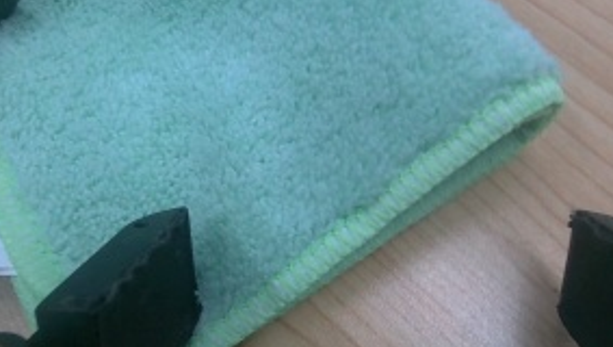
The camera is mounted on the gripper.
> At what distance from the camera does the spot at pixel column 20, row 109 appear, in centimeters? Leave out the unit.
11.3
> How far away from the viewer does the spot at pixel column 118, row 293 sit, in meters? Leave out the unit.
0.064
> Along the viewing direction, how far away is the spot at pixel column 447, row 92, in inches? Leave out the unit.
3.9
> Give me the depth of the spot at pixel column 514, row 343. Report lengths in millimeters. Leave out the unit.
97
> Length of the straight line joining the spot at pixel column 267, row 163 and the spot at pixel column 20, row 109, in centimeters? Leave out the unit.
6.1
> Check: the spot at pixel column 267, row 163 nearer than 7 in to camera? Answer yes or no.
Yes
